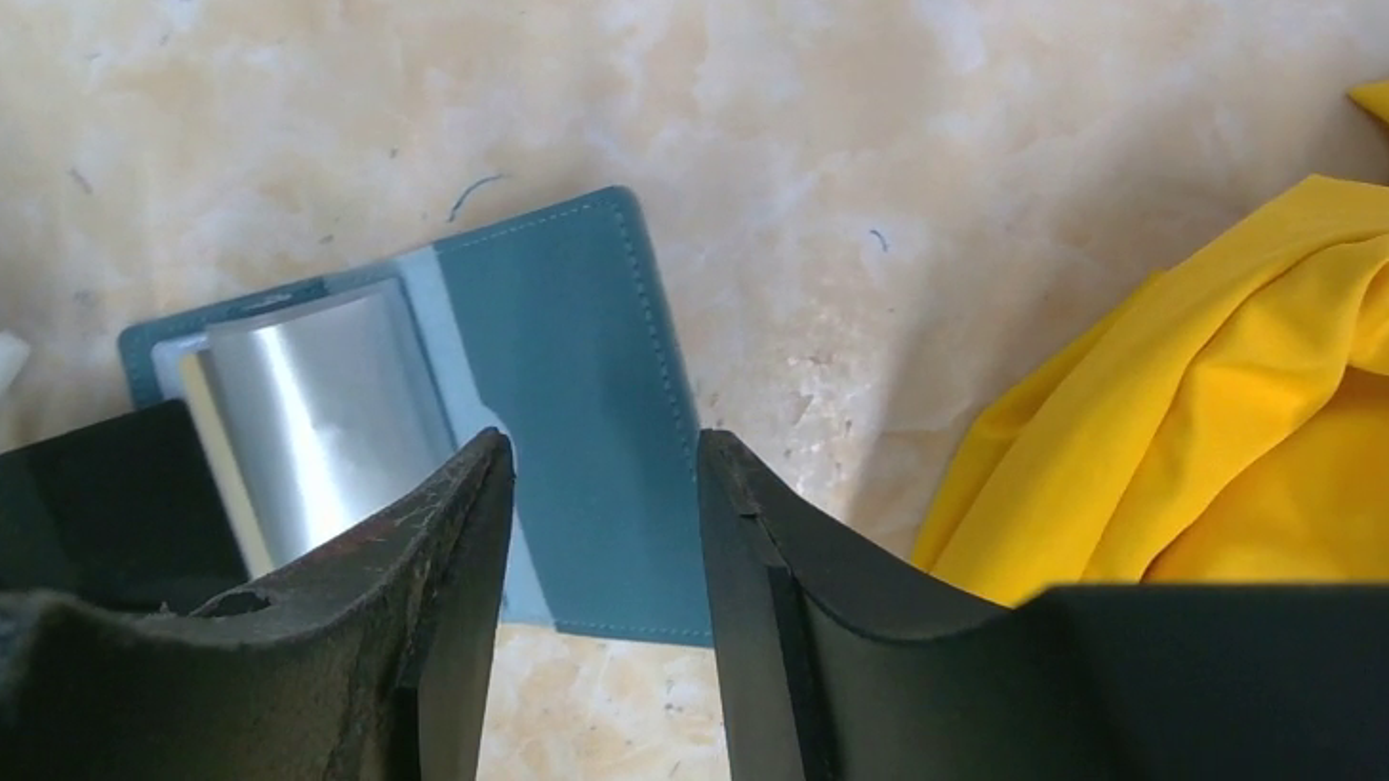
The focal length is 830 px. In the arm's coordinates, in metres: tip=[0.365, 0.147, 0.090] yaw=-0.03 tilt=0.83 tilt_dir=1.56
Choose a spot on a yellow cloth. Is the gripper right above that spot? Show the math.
Yellow cloth: pixel (1208, 448)
Going straight down, the gripper lands at: (612, 418)
Offset right in the image ≈ 0.112 m
Offset up in the image ≈ -0.002 m
Image right, in the arm's axes = (cos(yaw), sin(yaw)) = (cos(-0.03), sin(-0.03)) = (1.000, -0.030)
Image up, in the arm's axes = (-sin(yaw), cos(yaw)) = (0.030, 1.000)
Move = offset right × image right + offset up × image up = 0.112 × (1.000, -0.030) + (-0.002) × (0.030, 1.000) = (0.112, -0.005) m
Goal = tip + move = (0.365, 0.147) + (0.112, -0.005) = (0.477, 0.142) m
Distance to move = √(0.112² + (-0.005)²) = 0.112 m
Lined up (within 0.02 m)? 0.112 ≥ 0.02, so no
